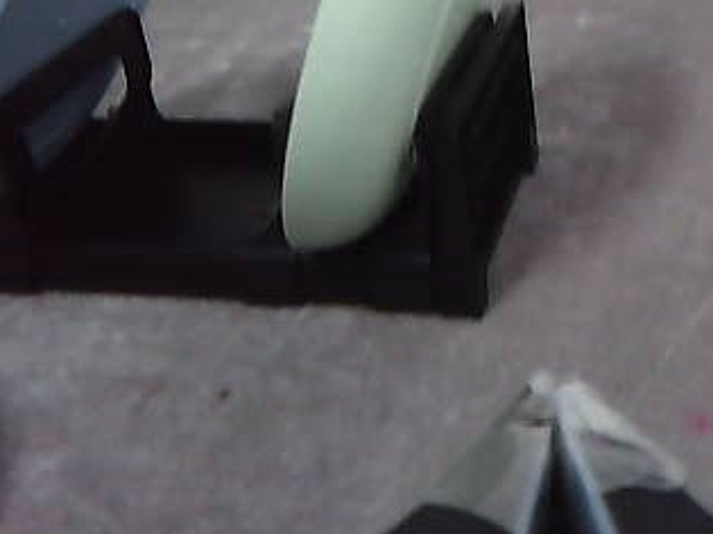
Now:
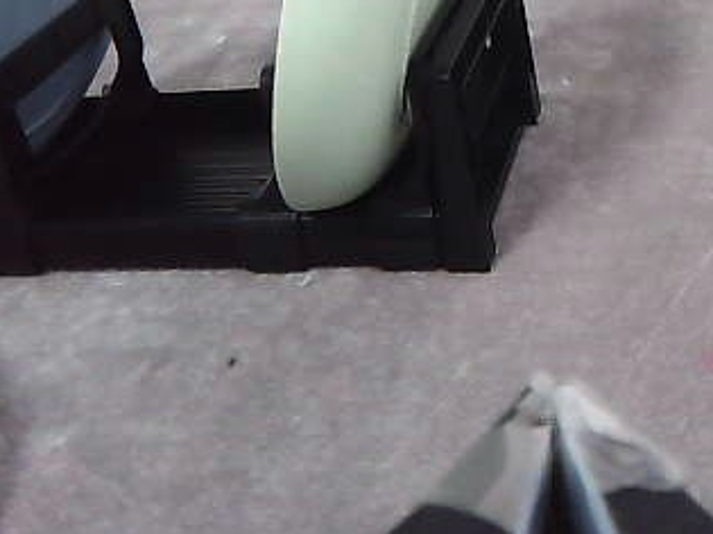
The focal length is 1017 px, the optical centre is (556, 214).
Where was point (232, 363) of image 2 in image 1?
[224, 395]
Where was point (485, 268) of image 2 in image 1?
[478, 314]
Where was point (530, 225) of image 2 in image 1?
[524, 274]
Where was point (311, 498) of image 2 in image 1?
out of view
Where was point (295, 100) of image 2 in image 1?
[309, 143]
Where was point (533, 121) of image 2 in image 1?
[530, 170]
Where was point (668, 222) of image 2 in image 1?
[659, 281]
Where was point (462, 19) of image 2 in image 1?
[472, 72]
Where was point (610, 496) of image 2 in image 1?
on the gripper
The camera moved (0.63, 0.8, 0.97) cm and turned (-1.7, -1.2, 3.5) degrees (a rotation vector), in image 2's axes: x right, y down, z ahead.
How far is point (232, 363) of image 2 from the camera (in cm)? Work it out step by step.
In image 1: (224, 395)
Lens distortion: small
Without the rotation = (224, 395) rotated by (1.7, 1.2, -3.5) degrees = (260, 382)
Disparity in x = 260 − 232 = 28 px
Pixels from centre = 260 − 556 = -296 px
Depth = (focal length × move right − pixels from centre × move ahead) / disparity = (1017 × 0.63 − (-296) × 0.97) / 28 = (640.71 − (-287.12)) / 28 = 927.83 / 28 = 33.1 cm
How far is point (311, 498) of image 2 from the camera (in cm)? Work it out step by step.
In image 1: out of view, so can't triangulate
Estimated depth ≈ 28.4 cm
